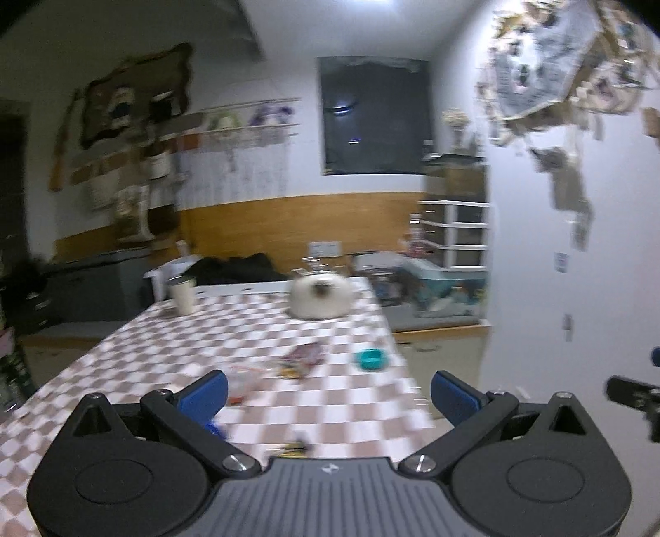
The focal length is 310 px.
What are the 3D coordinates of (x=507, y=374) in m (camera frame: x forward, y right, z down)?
(1.083, 0.730, 0.299)

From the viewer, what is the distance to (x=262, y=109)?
58.42 inches

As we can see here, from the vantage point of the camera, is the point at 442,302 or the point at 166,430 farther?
the point at 442,302

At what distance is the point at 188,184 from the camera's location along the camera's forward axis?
163.4cm

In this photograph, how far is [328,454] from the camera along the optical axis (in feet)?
1.093

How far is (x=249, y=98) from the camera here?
1485 mm

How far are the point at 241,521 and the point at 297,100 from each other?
1914 mm

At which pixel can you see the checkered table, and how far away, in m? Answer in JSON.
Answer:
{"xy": [123, 351], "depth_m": 0.610}

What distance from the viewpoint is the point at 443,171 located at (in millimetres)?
1154

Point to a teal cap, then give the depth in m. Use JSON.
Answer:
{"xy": [370, 358], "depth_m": 0.547}

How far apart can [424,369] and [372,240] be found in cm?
79.9

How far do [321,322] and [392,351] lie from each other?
0.236 metres

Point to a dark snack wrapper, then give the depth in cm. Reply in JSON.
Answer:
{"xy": [304, 357], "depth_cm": 50.9}

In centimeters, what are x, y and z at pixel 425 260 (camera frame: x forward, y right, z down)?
(139.9, 45.3, -19.1)

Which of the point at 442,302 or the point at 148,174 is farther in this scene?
the point at 148,174

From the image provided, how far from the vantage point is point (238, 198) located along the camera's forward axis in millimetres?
1677

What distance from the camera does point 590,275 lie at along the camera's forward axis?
61.1 cm

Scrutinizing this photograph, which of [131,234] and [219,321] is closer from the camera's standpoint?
[219,321]

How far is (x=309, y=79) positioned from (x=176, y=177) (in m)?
0.996

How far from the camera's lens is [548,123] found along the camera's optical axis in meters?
0.652
